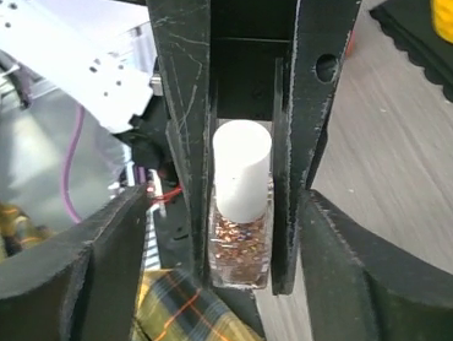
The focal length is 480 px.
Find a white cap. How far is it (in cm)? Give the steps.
Position in the image: (243, 141)
Endpoints: (214, 171), (269, 171)
Apparent size = 269 - 214 = 55 px
True size ≈ 1.5 cm
Depth = focal length * true size / apparent size = 480 * 1.5 / 55 = 13.1 cm
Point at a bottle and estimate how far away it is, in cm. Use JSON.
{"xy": [243, 194], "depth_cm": 13.5}
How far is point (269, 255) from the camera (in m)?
0.159
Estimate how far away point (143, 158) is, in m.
0.533
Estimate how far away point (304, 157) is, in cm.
16.2
